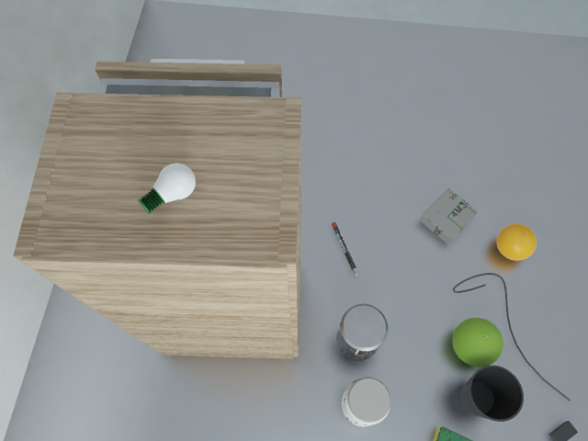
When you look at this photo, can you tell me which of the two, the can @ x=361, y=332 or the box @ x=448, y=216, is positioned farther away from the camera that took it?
The box, it's more distant.
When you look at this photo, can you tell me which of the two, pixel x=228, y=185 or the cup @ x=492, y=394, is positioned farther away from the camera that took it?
The cup @ x=492, y=394, it's more distant.
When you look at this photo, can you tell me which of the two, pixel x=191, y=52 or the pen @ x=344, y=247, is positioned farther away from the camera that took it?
Pixel x=191, y=52, it's more distant.
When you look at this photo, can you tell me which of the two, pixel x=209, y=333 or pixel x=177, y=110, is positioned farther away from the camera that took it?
Pixel x=209, y=333, it's more distant.
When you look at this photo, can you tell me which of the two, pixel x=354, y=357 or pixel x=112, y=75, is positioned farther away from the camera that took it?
Pixel x=354, y=357, it's more distant.
